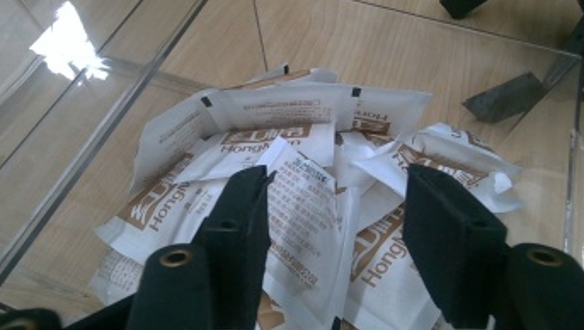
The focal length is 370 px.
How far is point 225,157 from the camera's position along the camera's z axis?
16.5 centimetres

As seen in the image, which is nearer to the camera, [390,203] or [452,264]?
[452,264]

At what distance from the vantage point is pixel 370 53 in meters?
0.162

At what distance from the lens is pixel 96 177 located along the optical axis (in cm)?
16.7

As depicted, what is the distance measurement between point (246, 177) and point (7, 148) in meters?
0.228

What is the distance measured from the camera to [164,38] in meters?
0.148

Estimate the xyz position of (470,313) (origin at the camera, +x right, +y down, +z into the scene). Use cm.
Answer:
(3.6, 3.0, 7.3)

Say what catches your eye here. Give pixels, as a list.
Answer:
- clear plastic box [572,97]

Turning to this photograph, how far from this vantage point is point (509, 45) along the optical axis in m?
0.135

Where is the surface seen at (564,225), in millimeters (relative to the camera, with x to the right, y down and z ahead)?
(78, 17, 103)

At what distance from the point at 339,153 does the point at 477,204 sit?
85 mm

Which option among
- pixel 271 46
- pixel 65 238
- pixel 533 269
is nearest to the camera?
pixel 533 269

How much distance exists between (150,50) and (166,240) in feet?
0.247

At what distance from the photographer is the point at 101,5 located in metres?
0.304

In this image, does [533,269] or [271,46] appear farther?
[271,46]

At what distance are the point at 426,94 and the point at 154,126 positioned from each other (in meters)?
0.113

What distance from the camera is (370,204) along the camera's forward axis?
14.6 cm

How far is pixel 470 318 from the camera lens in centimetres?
7.3
